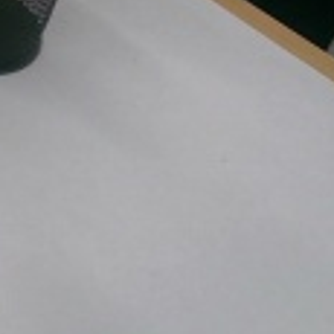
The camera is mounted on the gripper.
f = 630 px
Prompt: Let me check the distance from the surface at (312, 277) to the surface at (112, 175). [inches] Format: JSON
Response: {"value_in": 3.4}

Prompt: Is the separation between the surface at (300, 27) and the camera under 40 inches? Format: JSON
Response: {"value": false}

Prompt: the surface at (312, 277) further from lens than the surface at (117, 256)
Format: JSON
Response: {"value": true}

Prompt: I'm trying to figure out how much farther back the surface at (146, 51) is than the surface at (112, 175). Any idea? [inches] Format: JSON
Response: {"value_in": 3.7}

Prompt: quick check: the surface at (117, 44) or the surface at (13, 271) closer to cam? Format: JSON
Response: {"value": "surface at (13, 271)"}

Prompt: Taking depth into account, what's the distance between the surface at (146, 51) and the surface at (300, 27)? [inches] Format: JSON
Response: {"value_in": 59.9}

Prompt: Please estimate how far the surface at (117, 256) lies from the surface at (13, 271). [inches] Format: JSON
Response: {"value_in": 1.5}

